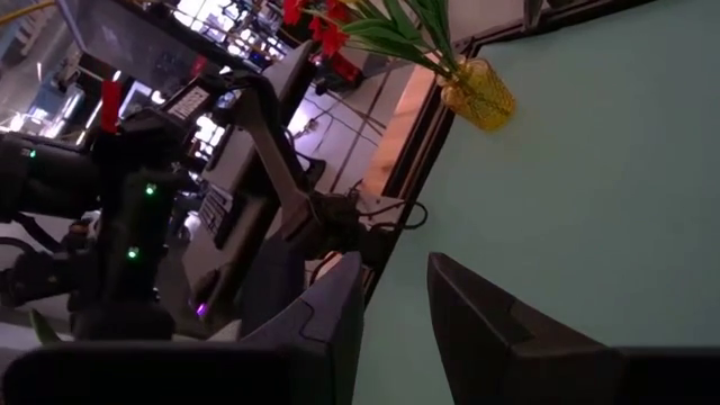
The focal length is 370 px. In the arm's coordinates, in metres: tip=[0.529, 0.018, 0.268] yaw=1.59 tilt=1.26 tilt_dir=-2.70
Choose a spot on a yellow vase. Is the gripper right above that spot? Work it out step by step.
Yellow vase: pixel (476, 96)
Spot straight below the gripper: (705, 397)
Error right in the image ≈ -0.052 m
Error up in the image ≈ 0.345 m
Image right, in the arm's axes = (cos(yaw), sin(yaw)) = (cos(1.59), sin(1.59)) = (-0.019, 1.000)
Image up, in the arm's axes = (-sin(yaw), cos(yaw)) = (-1.000, -0.019)
Move = error right · image right + error up · image up = -0.052 · (-0.019, 1.000) + 0.345 · (-1.000, -0.019) = (-0.344, -0.059) m
Goal = tip + move = (0.529, 0.018) + (-0.344, -0.059) = (0.185, -0.041) m
Length of the move = √((-0.344)² + (-0.059)²) = 0.349 m
Lined up (within 0.02 m)? 0.349 ≥ 0.02, so no
